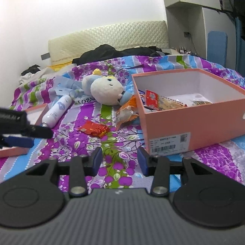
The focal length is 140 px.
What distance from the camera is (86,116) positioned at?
1.763 ft

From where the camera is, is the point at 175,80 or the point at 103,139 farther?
the point at 175,80

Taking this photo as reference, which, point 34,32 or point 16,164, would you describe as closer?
point 16,164

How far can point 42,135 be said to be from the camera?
0.179m

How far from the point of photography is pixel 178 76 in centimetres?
54.0

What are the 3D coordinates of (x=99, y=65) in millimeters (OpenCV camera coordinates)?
(-134, -335, 766)

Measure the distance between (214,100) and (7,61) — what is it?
2.209m

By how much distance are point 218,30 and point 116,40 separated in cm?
158.2

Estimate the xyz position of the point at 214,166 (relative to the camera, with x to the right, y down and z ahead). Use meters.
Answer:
(0.197, 0.096, 0.243)

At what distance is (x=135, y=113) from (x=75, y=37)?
1.925 meters

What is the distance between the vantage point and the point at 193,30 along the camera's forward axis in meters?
1.651

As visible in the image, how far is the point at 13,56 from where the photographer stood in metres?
1.411

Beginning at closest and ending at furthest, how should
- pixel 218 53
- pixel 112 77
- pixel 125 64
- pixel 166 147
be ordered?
pixel 166 147
pixel 112 77
pixel 125 64
pixel 218 53

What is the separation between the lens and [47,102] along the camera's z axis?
2.502ft

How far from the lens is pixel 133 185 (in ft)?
0.821

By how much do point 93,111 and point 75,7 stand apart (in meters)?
2.040

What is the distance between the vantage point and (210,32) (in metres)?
1.321

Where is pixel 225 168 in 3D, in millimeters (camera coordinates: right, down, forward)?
(222, 101, 228)

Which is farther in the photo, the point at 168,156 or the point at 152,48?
the point at 152,48

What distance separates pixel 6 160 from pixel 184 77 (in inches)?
30.11

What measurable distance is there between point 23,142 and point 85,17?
2184 millimetres

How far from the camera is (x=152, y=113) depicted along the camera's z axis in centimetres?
24.8

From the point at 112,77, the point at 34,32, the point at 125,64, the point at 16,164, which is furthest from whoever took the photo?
the point at 34,32
